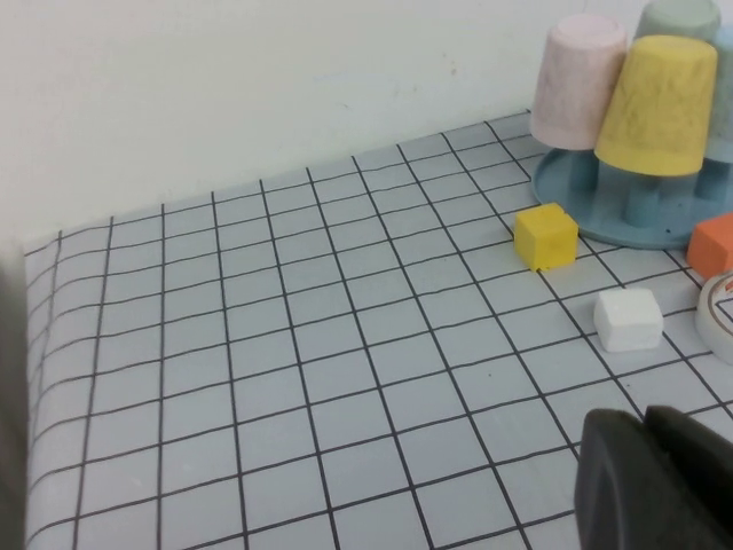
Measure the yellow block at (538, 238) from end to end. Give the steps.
Physical size ≈ 5.0 cm
Edge pixels: (515, 243), (578, 230)
Size in pixels = √((578 − 515)² + (243 − 230)²) = 64 px
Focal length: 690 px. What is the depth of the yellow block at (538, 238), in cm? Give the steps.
Distance = focal length × physical size ÷ size in pixels = 690 × 5.0 ÷ 64 = 53.9 cm
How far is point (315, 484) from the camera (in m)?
0.413
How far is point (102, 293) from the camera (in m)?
0.586
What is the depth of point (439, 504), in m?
0.392
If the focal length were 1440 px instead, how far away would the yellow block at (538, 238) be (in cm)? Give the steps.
Distance = focal length × physical size ÷ size in pixels = 1440 × 5.0 ÷ 64 = 112.5 cm
